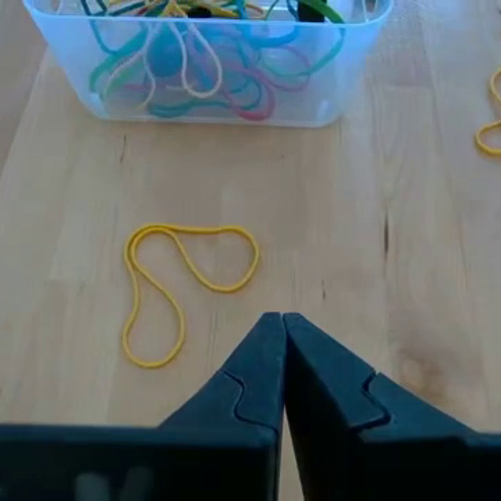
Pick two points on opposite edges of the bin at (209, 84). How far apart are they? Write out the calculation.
Actual span ~ 17.0 cm
Opposite edges: (59, 63), (362, 63)
Span in pixels = 362 - 59 = 303 px
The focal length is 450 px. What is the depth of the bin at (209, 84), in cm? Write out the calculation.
Depth = focal length * actual span / span in pixels = 450 * 17.0 / 303 = 25.2 cm
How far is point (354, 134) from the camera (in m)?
0.295
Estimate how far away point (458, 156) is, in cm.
28.6
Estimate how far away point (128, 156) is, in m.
0.287
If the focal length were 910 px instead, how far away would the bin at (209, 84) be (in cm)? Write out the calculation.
Depth = focal length * actual span / span in pixels = 910 * 17.0 / 303 = 51.1 cm
